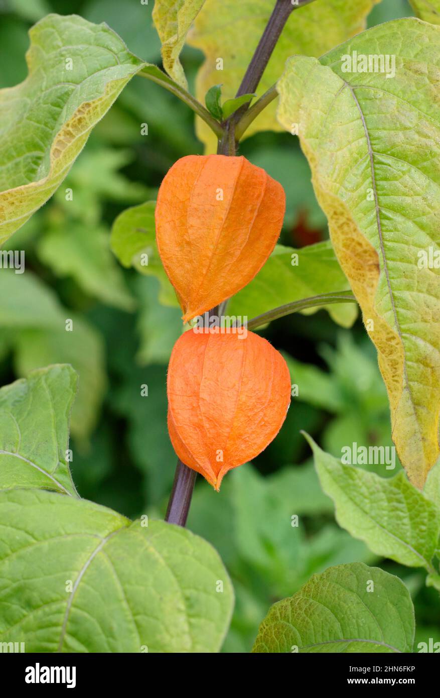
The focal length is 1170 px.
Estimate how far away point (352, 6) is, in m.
0.445
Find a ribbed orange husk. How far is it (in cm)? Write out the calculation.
Location: (215, 227)
Endpoints: (186, 321), (234, 157)
Size in the image = √((234 - 186)² + (321 - 157)²) = 171 px
Real size ≈ 5.0 cm
Distance = focal length × real size / size in the image = 1170 × 5.0 / 171 = 34.2 cm
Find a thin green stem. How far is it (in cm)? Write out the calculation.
Location: (301, 306)
Endpoints: (248, 322), (351, 294)
Size in the image = √((351 - 248)² + (322 - 294)²) = 107 px
Real size ≈ 3.6 cm
Distance = focal length × real size / size in the image = 1170 × 3.6 / 107 = 39.4 cm
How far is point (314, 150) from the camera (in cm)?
31.9
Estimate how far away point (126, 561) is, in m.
0.325
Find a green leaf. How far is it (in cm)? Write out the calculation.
Location: (341, 614)
Endpoints: (259, 628), (411, 604)
Size in the image = √((411 - 259)² + (628 - 604)²) = 154 px
Real size ≈ 4.9 cm
Distance = focal length × real size / size in the image = 1170 × 4.9 / 154 = 37.2 cm
